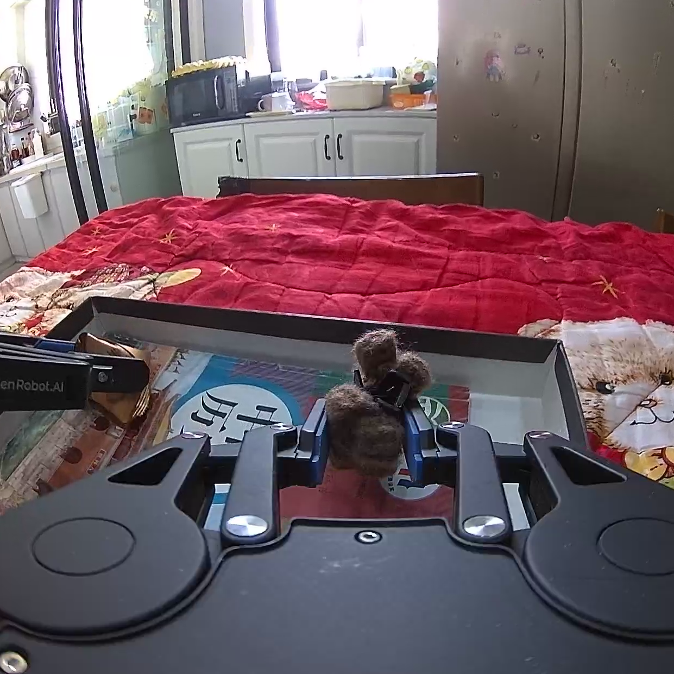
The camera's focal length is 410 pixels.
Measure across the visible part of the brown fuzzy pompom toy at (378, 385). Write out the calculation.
Physical span: about 4.5 cm
Edge pixels: (346, 467), (396, 342)
Span in pixels = sqrt((396 - 346)^2 + (467 - 342)^2) = 135 px
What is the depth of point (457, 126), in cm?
114.9
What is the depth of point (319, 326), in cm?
22.5
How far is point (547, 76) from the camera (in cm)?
98.0
